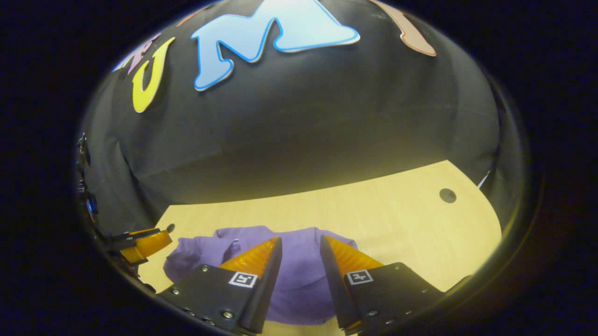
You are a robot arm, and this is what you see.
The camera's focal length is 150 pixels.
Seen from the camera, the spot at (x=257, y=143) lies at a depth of 29.9 cm.
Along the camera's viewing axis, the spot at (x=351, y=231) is 24.9 cm out.
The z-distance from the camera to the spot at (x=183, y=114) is 24.9 cm.
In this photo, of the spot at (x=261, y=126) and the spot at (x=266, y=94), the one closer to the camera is the spot at (x=266, y=94).
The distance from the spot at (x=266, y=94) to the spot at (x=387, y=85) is 24.0 cm.
